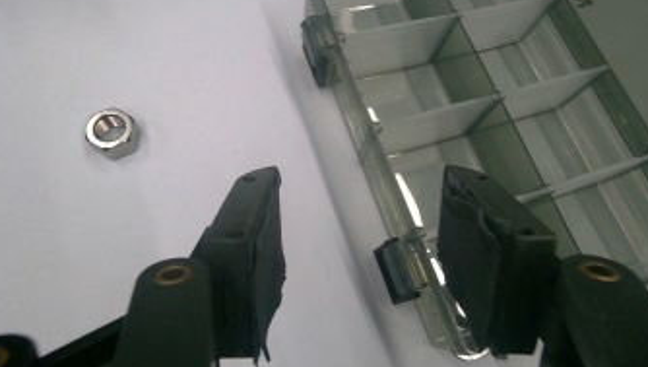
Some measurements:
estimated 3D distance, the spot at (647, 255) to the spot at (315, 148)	18 cm
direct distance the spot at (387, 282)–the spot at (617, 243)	13 cm
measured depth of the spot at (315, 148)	22 cm
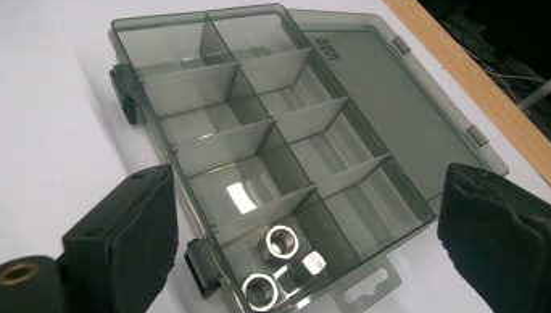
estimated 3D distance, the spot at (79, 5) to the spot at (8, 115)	11 cm
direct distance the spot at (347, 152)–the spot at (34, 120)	21 cm
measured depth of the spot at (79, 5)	27 cm
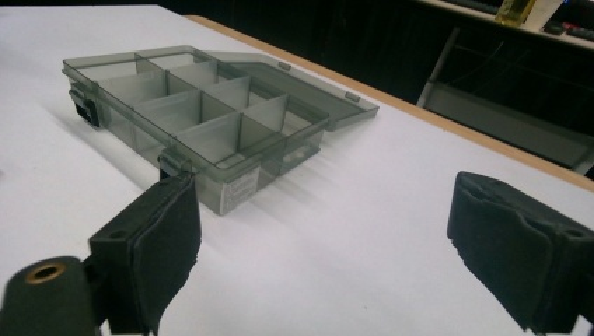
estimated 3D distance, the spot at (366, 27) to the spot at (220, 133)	160 cm
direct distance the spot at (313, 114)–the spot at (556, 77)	158 cm
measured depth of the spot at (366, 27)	160 cm
